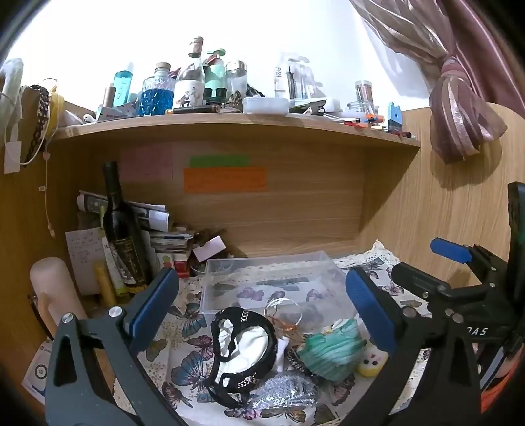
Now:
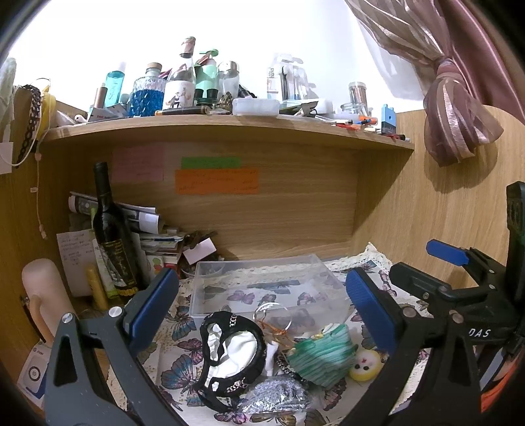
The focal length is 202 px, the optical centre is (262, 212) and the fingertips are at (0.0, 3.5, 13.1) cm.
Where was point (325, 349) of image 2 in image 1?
[334, 344]
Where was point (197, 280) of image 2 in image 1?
[206, 277]
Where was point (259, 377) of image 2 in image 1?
[270, 372]
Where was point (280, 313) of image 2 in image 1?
[290, 309]
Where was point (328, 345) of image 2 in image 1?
[337, 340]
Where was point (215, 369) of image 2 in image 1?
[226, 365]
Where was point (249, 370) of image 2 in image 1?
[260, 365]
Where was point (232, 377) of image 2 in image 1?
[242, 373]
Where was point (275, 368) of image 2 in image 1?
[285, 363]
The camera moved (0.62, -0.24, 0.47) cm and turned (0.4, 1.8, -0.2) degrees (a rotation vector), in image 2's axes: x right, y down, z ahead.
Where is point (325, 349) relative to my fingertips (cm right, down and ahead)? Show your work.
In image 1: (334, 344)
Lens distortion: too large to triangulate
Depth: about 19.0 cm
Right of the camera: about 7.4 cm
Down from the camera: about 16.2 cm
From the fingertips = (right, down, depth) - fingertips = (7.4, 16.2, 19.0) - (0.0, 3.5, 13.1) = (7.4, 12.7, 5.9) cm
Between the fingers? no
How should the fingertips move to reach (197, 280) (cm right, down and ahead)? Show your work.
In image 1: (206, 277)
Lens distortion: small
Without the rotation = (206, 277) rotated by (-0.4, -1.8, 0.2) degrees = (199, 279)
Parallax in x = 199 - 197 = 2 px, too small to triangulate
Depth: about 32.9 cm
Right of the camera: about -11.5 cm
Down from the camera: about 12.0 cm
From the fingertips = (right, down, depth) - fingertips = (-11.5, 12.0, 32.9) - (0.0, 3.5, 13.1) = (-11.5, 8.5, 19.8) cm
Between the fingers? no
